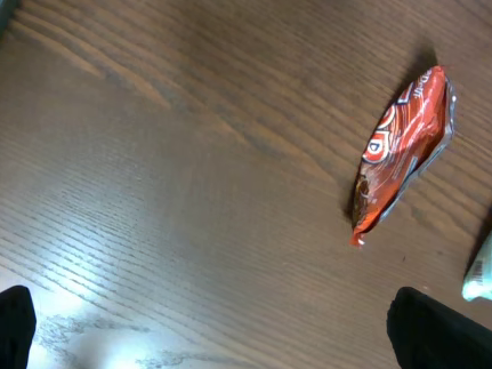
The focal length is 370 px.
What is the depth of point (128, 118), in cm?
30.8
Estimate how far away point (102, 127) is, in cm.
30.6
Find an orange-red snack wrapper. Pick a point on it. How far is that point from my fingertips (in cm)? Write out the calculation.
Where the fingertips would meet: at (206, 308), depth: about 9.5 cm
Orange-red snack wrapper: at (411, 136), depth: about 31.5 cm
Ahead = object depth - fingertip depth = 31.5 - 9.5 = 22.0 cm
Right of the fingertips: about 17.2 cm
Down from the fingertips: about -6.8 cm
Distance = sqrt(ahead^2 + right^2 + down^2) = sqrt(22.0^2 + 17.2^2 + (-6.8)^2) = 28.7 cm
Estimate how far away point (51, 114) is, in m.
0.300
